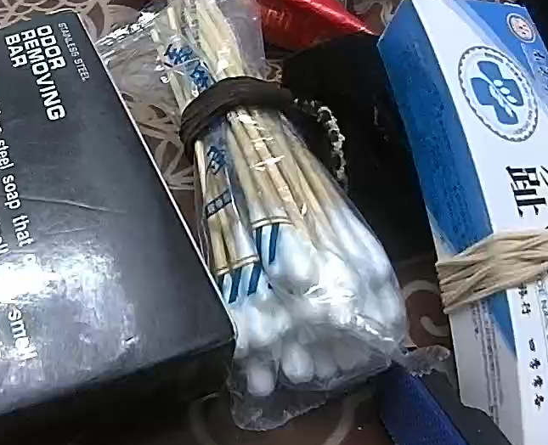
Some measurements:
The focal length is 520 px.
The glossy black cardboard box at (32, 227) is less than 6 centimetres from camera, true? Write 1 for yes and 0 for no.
0
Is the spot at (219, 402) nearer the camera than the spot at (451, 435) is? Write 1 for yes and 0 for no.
0
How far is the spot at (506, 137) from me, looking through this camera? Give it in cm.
10.6 centimetres
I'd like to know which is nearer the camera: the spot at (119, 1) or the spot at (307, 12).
The spot at (307, 12)
